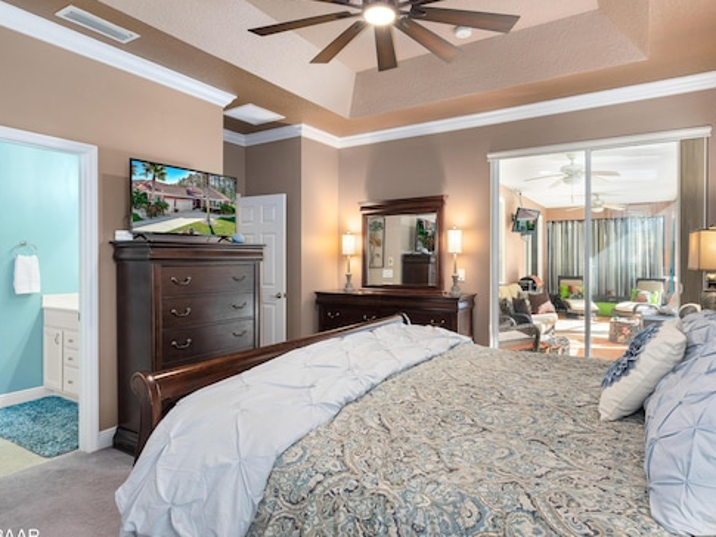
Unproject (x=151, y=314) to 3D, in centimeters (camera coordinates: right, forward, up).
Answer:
(-137, 311, -31)

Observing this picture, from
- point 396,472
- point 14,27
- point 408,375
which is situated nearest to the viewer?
point 396,472

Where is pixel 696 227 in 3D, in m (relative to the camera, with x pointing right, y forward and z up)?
(2.81, 3.45, 0.34)

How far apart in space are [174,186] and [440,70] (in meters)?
2.54

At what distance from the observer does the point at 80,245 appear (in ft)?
10.6

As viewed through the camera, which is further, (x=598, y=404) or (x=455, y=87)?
(x=455, y=87)

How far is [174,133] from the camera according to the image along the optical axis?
374 centimetres

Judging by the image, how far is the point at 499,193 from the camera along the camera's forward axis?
14.7 ft

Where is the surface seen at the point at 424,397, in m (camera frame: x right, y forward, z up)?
(0.27, 1.79, -0.52)

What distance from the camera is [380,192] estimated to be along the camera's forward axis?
522 centimetres

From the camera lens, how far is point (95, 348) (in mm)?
3260

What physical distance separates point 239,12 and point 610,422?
3434 mm

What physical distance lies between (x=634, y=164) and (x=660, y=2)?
1632mm

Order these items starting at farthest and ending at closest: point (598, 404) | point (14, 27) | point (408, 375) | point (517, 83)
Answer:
point (517, 83) → point (14, 27) → point (408, 375) → point (598, 404)

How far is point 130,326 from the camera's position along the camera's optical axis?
328 cm

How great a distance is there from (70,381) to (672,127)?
5795 millimetres

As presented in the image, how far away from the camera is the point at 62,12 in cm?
281

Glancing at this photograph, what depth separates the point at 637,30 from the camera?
9.50 ft

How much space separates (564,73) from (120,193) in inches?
142

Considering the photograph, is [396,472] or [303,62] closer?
[396,472]

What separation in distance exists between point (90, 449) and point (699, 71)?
5364 millimetres

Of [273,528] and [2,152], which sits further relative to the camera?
[2,152]

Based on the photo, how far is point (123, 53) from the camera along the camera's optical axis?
3.31 meters
